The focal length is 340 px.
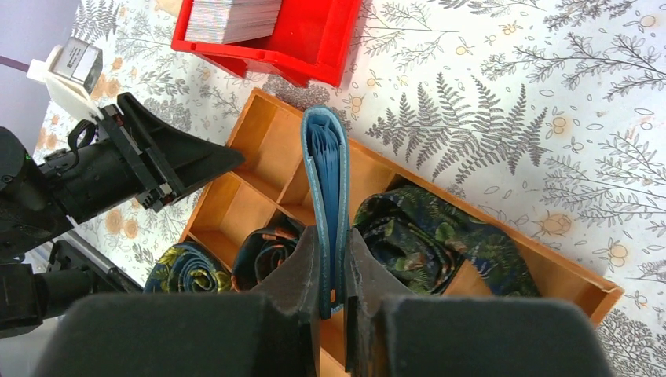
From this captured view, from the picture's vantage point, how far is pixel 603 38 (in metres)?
0.27

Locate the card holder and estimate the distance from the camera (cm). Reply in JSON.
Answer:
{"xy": [323, 157], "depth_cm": 12.5}

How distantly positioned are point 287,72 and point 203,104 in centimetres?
16.1

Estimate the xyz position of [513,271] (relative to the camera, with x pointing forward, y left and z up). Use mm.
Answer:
(239, -125, -56)

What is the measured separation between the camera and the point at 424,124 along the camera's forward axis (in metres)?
0.32

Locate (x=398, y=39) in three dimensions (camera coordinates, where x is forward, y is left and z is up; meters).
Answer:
(0.338, -0.062, 0.153)

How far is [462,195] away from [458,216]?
0.06m

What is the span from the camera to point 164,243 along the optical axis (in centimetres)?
45.1

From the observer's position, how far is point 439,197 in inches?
10.22

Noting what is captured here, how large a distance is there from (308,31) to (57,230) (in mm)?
306

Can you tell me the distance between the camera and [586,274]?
240 millimetres

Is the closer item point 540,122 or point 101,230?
point 540,122

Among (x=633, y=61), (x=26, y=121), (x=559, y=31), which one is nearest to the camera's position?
(x=633, y=61)

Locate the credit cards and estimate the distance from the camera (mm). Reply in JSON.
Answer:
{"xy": [236, 16], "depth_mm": 337}

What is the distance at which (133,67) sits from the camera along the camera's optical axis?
500mm

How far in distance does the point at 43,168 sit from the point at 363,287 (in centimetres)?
30.2

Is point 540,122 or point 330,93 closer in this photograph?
point 540,122

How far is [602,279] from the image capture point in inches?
9.40

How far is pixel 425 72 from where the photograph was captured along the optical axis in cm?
32.5
